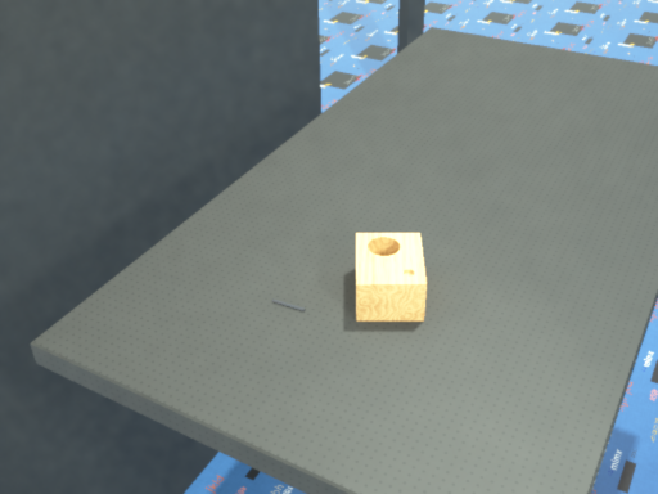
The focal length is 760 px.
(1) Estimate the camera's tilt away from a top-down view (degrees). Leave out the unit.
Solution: 54
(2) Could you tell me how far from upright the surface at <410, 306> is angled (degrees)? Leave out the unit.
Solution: 0
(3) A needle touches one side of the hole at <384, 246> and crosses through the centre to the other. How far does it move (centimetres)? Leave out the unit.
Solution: 3.3
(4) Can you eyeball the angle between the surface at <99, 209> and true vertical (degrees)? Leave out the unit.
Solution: 0
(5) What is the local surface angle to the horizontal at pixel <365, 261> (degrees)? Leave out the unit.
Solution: 0
